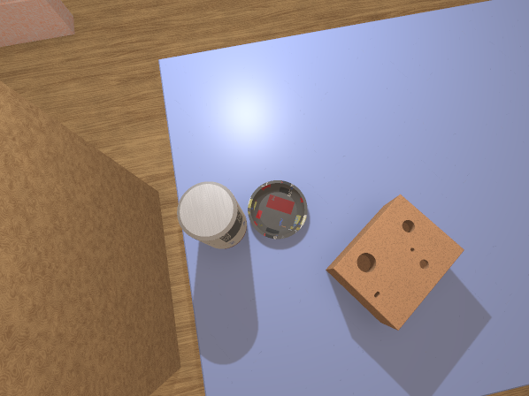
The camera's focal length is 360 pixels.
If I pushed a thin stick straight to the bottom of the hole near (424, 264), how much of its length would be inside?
0.007 metres
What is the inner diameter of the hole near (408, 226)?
0.015 metres
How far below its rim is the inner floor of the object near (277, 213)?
0.012 metres
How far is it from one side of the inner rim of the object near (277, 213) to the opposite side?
0.075 metres
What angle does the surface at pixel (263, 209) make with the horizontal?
2 degrees
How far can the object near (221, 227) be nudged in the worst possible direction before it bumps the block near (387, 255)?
0.121 metres
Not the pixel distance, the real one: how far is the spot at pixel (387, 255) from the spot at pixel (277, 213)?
0.162 metres
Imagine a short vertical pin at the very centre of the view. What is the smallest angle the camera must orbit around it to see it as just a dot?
13 degrees
